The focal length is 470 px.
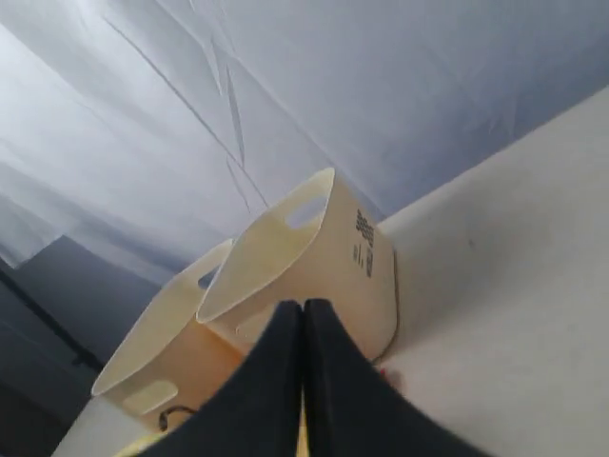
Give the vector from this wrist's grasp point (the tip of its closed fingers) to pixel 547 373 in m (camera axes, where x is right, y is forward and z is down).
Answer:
(0.173, 0.212, 0.084)

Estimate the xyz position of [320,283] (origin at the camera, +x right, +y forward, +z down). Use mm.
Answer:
(17, 435, 69)

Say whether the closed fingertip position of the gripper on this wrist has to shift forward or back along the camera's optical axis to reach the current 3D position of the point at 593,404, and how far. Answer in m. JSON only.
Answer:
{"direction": "forward", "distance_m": 0.174}

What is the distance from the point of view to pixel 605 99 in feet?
1.828

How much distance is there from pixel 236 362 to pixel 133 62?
1.901 feet

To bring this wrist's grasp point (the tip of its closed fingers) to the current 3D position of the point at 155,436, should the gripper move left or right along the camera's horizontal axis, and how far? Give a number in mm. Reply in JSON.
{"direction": "left", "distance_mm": 161}

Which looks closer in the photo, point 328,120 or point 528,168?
point 528,168

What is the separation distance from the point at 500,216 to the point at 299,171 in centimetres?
42.8

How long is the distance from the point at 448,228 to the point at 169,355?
0.353 metres

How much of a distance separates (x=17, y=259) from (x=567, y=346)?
1263mm

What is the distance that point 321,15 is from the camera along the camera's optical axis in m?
0.735

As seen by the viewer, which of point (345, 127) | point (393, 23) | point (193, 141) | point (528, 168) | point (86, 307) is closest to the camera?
point (528, 168)

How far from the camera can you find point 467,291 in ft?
1.508

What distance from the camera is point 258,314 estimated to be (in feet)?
1.490

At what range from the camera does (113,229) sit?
3.568 ft

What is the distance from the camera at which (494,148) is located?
2.539 ft

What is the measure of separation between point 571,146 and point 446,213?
15.7 cm

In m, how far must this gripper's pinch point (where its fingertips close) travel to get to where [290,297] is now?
0.319

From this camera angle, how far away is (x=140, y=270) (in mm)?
1142

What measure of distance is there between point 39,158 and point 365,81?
72.0cm

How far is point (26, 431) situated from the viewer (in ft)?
5.922

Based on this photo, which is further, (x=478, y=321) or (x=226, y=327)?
(x=226, y=327)

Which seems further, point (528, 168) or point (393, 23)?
point (393, 23)

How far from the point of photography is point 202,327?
51.7 cm

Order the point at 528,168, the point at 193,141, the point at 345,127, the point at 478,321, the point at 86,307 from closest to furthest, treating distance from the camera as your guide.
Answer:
the point at 478,321 < the point at 528,168 < the point at 345,127 < the point at 193,141 < the point at 86,307

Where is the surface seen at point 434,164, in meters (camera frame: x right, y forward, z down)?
(0.227, 0.809, -0.077)

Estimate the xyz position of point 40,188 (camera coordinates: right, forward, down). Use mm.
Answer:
(-592, 1070, -45)
